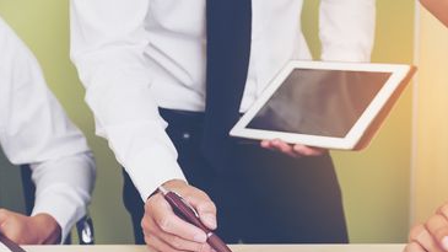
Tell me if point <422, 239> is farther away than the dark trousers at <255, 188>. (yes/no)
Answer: No
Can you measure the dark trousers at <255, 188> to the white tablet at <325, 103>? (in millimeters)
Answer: Estimated: 220 millimeters.
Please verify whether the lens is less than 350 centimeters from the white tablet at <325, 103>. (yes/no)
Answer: Yes
